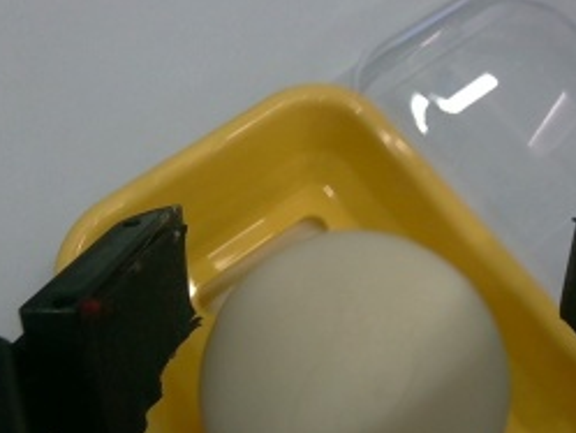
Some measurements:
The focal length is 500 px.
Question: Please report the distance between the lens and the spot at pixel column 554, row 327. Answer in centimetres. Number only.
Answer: 11.6

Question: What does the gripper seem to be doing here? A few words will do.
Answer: Picking up or placing a round object

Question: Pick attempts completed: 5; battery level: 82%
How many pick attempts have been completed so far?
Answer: 5 pick attempts have been completed so far.

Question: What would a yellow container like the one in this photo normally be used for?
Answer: It is normally used for holding food or small items.

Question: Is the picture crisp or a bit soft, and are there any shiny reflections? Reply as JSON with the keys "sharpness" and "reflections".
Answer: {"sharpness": "a bit soft", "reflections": true}

